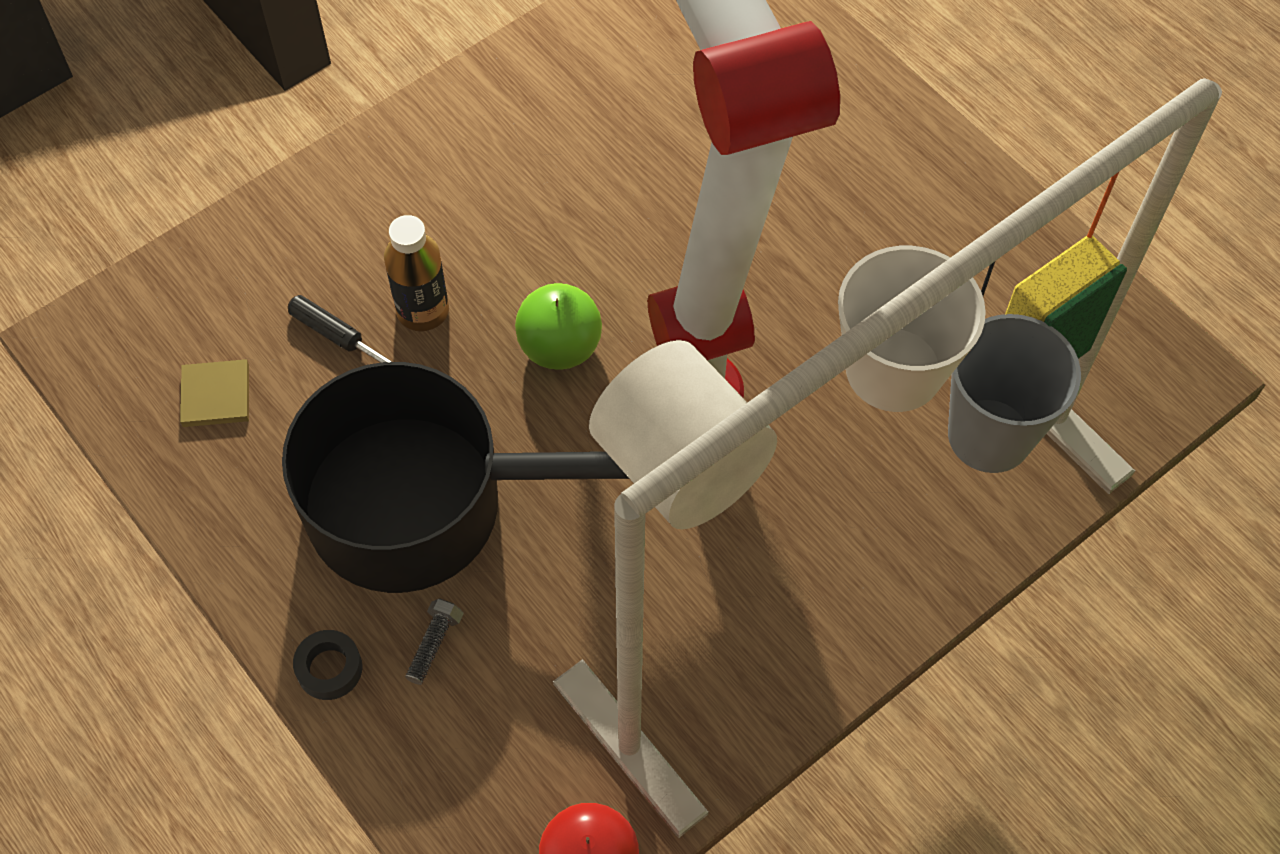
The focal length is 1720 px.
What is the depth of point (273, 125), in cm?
283.1
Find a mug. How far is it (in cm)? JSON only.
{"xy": [671, 420], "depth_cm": 101.0}
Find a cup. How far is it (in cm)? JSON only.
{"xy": [1010, 387], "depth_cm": 120.7}
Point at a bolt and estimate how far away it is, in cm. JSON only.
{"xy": [433, 638], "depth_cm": 139.3}
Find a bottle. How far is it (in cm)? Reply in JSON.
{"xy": [415, 275], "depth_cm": 147.2}
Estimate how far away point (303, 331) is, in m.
1.55
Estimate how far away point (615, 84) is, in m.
1.68
